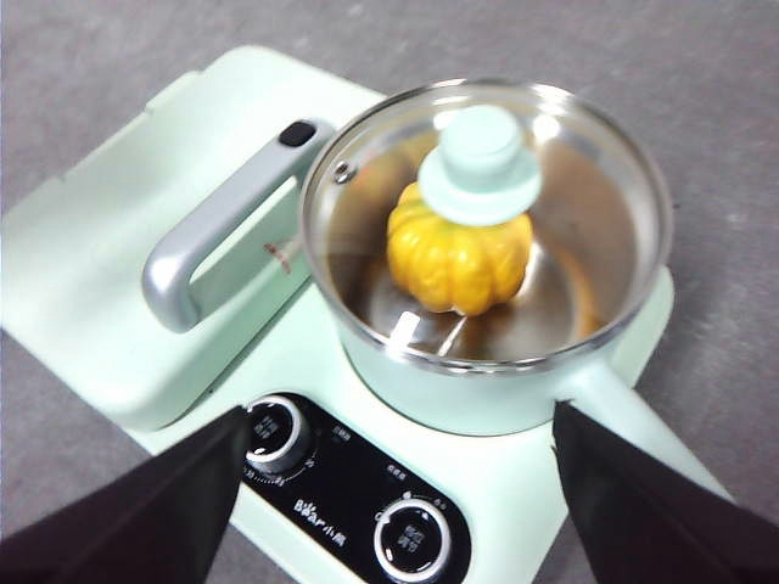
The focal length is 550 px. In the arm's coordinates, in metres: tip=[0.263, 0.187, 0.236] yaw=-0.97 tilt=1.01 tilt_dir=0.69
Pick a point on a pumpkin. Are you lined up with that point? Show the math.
Pumpkin: at (461, 262)
Going straight down, the gripper lands at: (442, 550)
Offset right in the picture ≈ 0.017 m
Offset up in the picture ≈ 0.124 m
Picture right, in the arm's axes = (cos(yaw), sin(yaw)) = (cos(-0.97), sin(-0.97)) = (0.565, -0.825)
Picture up, in the arm's axes = (-sin(yaw), cos(yaw)) = (0.825, 0.565)
Move = offset right × picture right + offset up × picture up = 0.017 × (0.565, -0.825) + 0.124 × (0.825, 0.565) = (0.112, 0.056) m
Goal = tip + move = (0.263, 0.187) + (0.112, 0.056) = (0.375, 0.243) m
Length of the move = √(0.112² + 0.056²) = 0.125 m
Lined up (within 0.02 m)? 0.125 ≥ 0.02, so no
